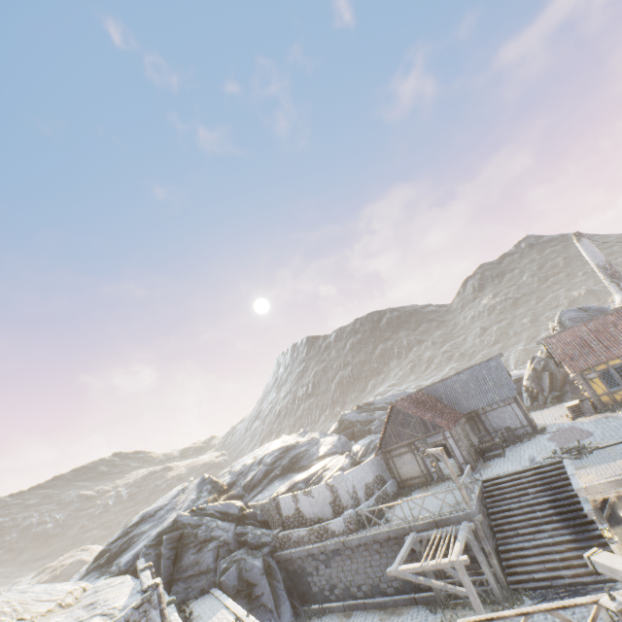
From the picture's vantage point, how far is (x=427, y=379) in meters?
79.6

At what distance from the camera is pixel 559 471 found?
1623 cm

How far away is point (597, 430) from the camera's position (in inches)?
733

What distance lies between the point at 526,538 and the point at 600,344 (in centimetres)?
1522

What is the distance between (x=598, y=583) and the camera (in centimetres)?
1244

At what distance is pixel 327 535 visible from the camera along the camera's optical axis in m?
19.6

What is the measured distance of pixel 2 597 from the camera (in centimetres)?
1984

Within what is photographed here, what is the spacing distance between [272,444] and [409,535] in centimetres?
2569

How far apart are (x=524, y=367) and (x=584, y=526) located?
51257 mm

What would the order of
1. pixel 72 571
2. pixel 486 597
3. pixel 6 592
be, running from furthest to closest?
pixel 72 571
pixel 6 592
pixel 486 597

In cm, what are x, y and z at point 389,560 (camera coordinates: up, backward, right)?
(-1370, -1709, 430)

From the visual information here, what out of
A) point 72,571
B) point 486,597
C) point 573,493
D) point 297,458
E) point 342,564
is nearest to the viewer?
point 486,597

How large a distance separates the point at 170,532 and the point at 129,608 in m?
12.1

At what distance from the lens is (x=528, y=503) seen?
16.0 meters

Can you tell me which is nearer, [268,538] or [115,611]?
[115,611]

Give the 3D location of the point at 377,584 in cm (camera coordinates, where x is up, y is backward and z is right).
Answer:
(-1509, -1716, 367)

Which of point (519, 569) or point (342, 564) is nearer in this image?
point (519, 569)

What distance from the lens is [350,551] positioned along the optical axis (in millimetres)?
18469

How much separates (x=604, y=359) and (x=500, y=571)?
53.1 ft

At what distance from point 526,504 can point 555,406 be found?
16.9 metres

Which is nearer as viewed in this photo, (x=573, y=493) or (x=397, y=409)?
(x=573, y=493)

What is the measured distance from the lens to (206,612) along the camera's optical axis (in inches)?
656

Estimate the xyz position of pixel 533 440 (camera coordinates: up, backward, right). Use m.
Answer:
(-9.06, -21.72, 15.51)
